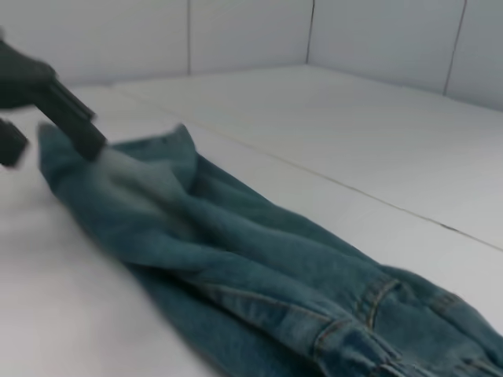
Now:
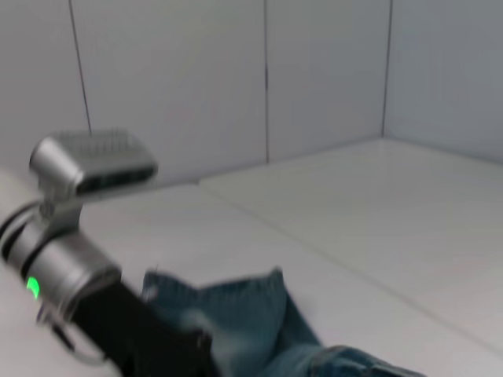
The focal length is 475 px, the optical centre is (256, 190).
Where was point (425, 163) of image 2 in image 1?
[348, 86]
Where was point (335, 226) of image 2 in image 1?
[260, 128]
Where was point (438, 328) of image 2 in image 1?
[366, 206]
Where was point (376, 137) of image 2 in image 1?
[299, 63]
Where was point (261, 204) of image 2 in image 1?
[181, 107]
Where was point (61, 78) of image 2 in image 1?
out of view
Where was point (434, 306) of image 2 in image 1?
[361, 190]
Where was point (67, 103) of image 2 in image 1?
out of view
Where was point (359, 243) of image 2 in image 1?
[285, 141]
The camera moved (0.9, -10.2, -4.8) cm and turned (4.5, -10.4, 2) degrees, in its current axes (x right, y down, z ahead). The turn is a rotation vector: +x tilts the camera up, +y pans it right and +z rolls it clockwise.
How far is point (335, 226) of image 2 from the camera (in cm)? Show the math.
Same point in image 1: (260, 128)
Lens distortion: small
With the camera's turn undone = (260, 128) rotated by (-4.5, 10.4, -2) degrees = (345, 163)
Parallax in y = 163 − 226 = -63 px
Pixels from centre = 163 − 190 = -27 px
Depth = (focal length × move down − pixels from centre × move ahead) / parallax = (475 × (-10.2) − (-27) × (-4.8)) / (-63) = (-4845 − 129.6) / (-63) = -4974.6 / (-63) = 79.0 cm
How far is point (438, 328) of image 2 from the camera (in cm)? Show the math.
Same point in image 1: (366, 206)
Lens distortion: small
With the camera's turn undone = (366, 206) rotated by (-4.5, 10.4, -2) degrees = (464, 240)
Parallax in y = 240 − 328 = -88 px
Pixels from centre = 240 − 190 = 50 px
Depth = (focal length × move down − pixels from centre × move ahead) / parallax = (475 × (-10.2) − 50 × (-4.8)) / (-88) = (-4845 − (-240)) / (-88) = -4605 / (-88) = 52.3 cm
